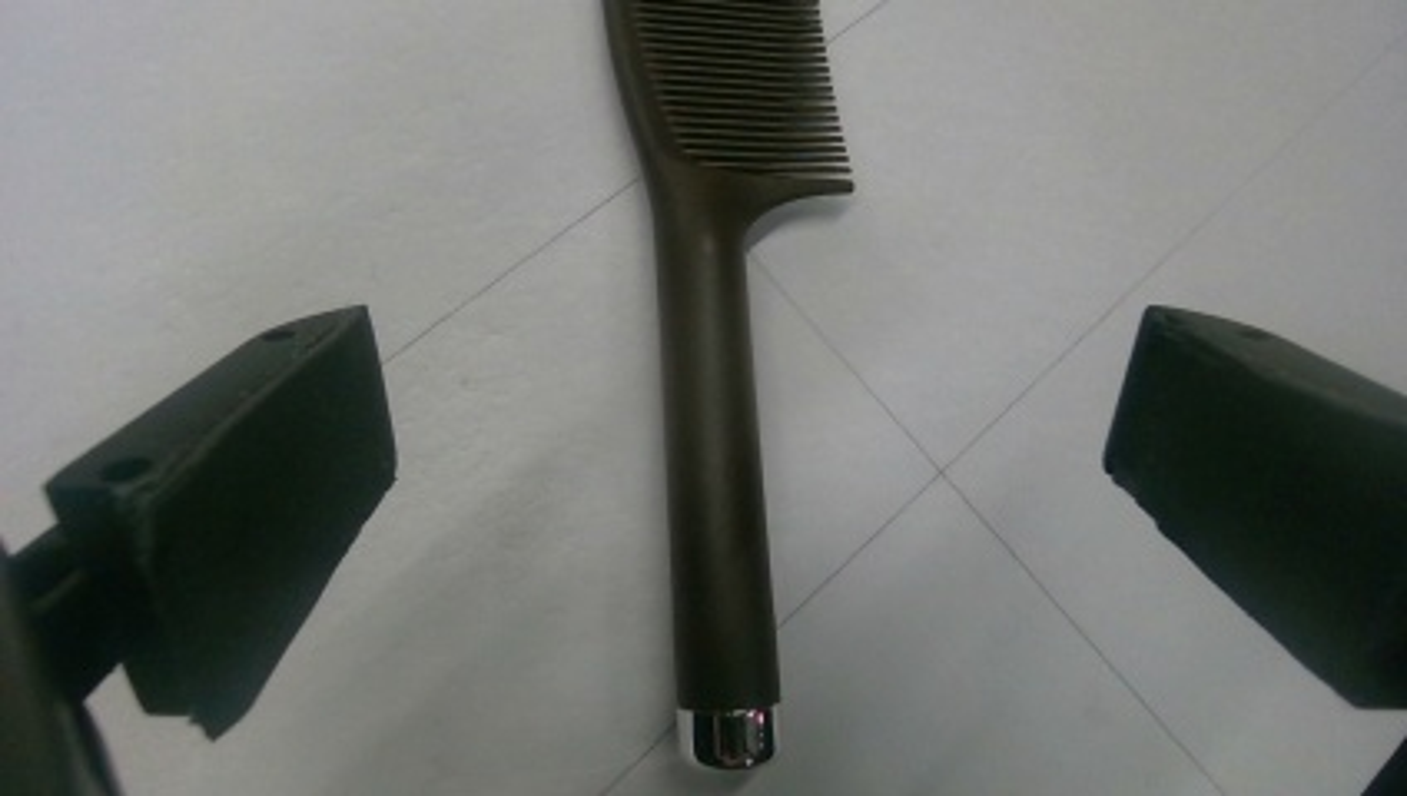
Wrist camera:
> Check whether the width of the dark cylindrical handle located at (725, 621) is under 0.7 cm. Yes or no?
No
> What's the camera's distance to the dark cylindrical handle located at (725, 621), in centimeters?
~13.3 cm
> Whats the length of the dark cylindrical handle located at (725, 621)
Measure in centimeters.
~9.7 cm
